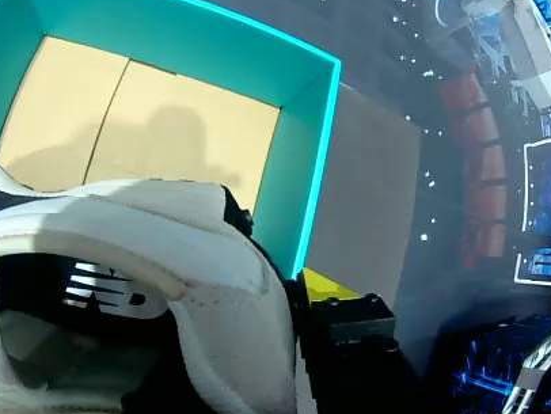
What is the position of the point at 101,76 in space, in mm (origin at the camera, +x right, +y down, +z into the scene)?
(-216, -151, 279)

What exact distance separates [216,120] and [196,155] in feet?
0.167

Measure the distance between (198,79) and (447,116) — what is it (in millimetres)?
514

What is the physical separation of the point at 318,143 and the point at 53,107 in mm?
314

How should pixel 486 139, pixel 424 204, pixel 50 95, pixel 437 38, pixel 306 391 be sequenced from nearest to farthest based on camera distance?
1. pixel 50 95
2. pixel 306 391
3. pixel 424 204
4. pixel 437 38
5. pixel 486 139

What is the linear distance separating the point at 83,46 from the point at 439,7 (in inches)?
32.63

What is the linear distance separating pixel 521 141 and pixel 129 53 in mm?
1136

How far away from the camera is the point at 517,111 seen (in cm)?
72.1

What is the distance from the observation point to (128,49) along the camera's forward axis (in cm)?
27.1

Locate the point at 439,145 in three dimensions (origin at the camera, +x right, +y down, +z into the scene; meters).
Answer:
(0.332, -0.115, 0.507)

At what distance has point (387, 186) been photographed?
0.448m

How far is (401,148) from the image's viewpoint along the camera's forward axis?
463mm

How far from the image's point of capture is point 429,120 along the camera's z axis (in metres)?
0.498

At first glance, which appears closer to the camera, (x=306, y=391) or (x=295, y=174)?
(x=295, y=174)

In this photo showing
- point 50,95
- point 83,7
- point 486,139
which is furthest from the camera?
point 486,139

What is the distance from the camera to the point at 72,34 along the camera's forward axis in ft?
0.796

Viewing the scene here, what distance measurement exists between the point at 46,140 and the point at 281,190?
0.943 feet

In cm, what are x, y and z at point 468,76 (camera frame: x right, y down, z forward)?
(51.6, -32.7, 57.9)

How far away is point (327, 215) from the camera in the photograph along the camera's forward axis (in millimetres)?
405

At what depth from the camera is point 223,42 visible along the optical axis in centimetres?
24.5

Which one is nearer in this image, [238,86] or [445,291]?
[238,86]

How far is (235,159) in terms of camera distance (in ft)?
1.136

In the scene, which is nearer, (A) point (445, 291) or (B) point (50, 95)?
(B) point (50, 95)
